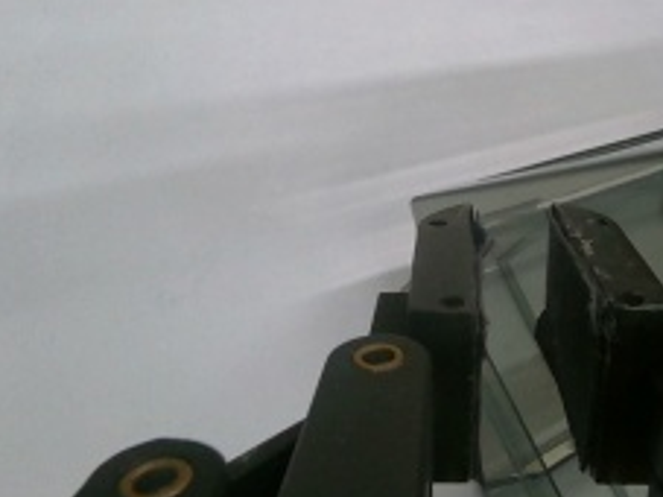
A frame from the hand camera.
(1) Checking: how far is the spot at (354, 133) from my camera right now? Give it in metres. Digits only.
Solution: 0.231
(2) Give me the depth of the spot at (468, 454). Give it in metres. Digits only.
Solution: 0.081
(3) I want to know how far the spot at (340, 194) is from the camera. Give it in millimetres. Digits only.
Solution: 218
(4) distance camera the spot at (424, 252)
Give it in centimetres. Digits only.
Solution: 9.7
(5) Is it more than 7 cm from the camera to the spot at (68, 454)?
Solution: yes
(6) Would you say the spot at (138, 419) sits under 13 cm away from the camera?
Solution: no
